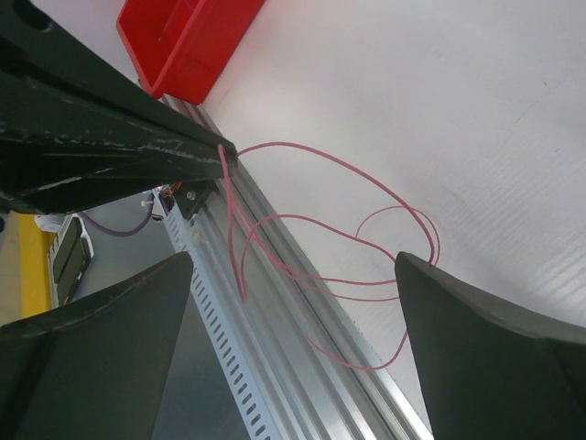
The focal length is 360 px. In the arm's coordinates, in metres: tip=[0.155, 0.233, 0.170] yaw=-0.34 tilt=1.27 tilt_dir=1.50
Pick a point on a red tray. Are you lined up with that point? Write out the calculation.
Red tray: pixel (179, 41)
Spot straight below the gripper: (431, 295)
Offset right in the picture ~ -0.249 m
Offset up in the picture ~ 0.327 m
Picture right, in the arm's axes = (cos(yaw), sin(yaw)) = (cos(-0.34), sin(-0.34)) = (0.943, -0.333)
Picture up, in the arm's axes = (-sin(yaw), cos(yaw)) = (0.333, 0.943)
Move = offset right * picture right + offset up * picture up = -0.249 * (0.943, -0.333) + 0.327 * (0.333, 0.943) = (-0.126, 0.391) m
New position = tip + move = (0.155, 0.233) + (-0.126, 0.391) = (0.029, 0.624) m
Distance to move = sqrt((-0.126)**2 + 0.391**2) = 0.411 m
Lined up (within 0.02 m)? 0.411 >= 0.02, so no
